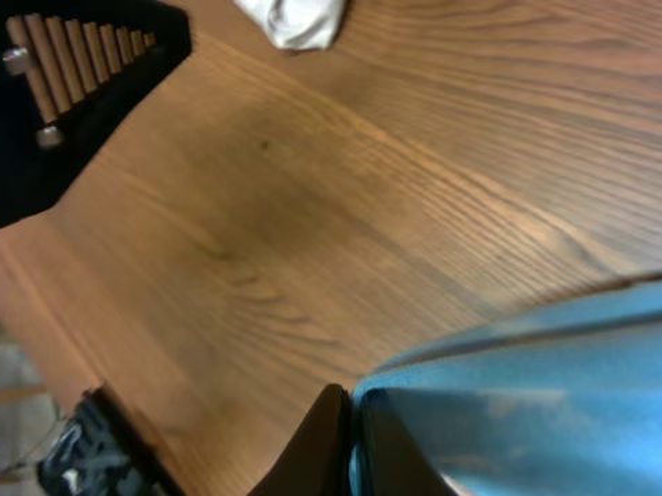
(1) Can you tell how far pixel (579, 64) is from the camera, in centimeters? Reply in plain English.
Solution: In camera coordinates, pixel (579, 64) has a depth of 28.9 centimeters.
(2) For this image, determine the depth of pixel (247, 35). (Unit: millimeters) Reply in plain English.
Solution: Pixel (247, 35) has a depth from the camera of 427 millimeters.
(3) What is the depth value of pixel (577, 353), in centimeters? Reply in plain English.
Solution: The depth of pixel (577, 353) is 26.8 centimeters.
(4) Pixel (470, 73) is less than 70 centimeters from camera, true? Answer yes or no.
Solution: yes
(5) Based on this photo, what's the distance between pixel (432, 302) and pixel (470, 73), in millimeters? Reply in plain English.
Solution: From pixel (432, 302) to pixel (470, 73) it is 170 millimeters.
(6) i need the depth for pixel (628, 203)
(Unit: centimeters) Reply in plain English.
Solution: From the viewpoint of this photo, pixel (628, 203) is 26.8 centimeters away.
